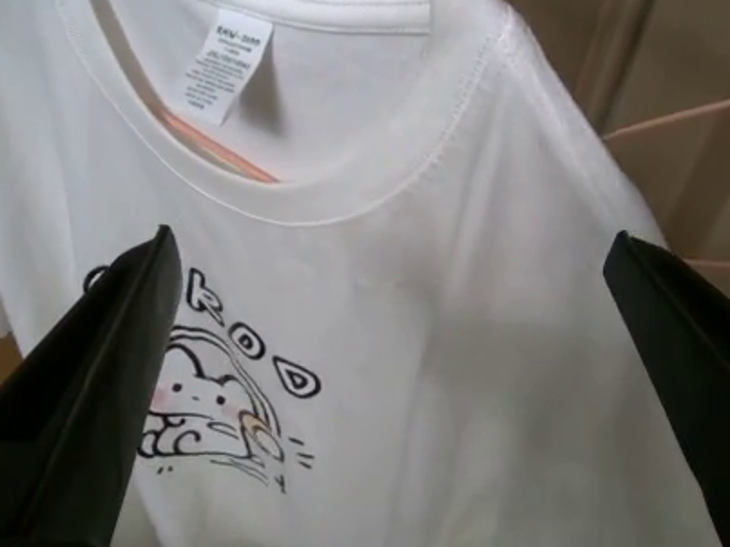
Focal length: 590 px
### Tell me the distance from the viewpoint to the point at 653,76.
In this image, the depth of the point at 653,76 is roughly 78.5 centimetres.

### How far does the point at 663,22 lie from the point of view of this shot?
The z-distance from the camera to the point at 663,22 is 74.5 centimetres.

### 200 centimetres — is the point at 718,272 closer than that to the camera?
yes

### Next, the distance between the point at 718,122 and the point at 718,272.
The actual distance between the point at 718,122 and the point at 718,272 is close to 21.3 centimetres.

